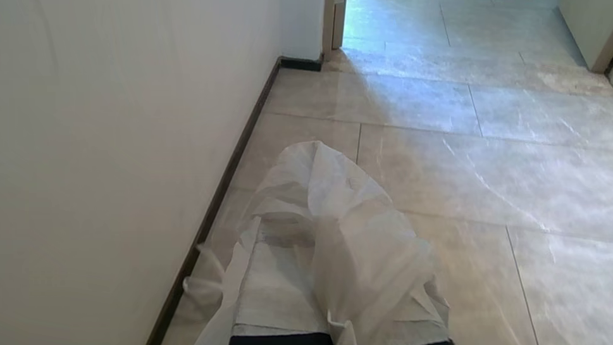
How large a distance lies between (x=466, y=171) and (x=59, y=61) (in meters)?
1.13

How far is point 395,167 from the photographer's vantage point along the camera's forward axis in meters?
1.28

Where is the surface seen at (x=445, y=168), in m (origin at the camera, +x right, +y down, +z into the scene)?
(0.416, -0.013, 1.291)

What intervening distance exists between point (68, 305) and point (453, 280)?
31.49 inches

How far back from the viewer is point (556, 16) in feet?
7.67

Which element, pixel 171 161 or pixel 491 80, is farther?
pixel 491 80

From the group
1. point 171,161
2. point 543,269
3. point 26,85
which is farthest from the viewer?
point 543,269

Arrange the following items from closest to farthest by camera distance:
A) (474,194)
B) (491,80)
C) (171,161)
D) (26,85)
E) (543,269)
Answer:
(26,85) → (171,161) → (543,269) → (474,194) → (491,80)

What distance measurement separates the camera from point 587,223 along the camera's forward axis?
1.14 m

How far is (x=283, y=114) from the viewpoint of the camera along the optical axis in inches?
58.42

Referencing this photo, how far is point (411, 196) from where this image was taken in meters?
1.19

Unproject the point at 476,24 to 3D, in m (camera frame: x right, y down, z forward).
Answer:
(0.869, -0.765, 2.214)

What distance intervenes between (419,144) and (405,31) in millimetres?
952

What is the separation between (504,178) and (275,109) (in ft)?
2.56

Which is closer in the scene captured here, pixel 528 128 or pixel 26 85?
pixel 26 85

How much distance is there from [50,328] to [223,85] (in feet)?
2.33

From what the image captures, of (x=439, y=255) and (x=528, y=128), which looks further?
(x=528, y=128)

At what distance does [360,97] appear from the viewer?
1.59 metres

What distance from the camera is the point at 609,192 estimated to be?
1236mm

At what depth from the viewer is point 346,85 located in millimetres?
1670

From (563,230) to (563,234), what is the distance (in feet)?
0.05

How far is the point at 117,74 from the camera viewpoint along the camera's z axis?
577 millimetres

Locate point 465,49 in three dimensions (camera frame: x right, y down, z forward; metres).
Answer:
(0.723, -0.562, 1.956)
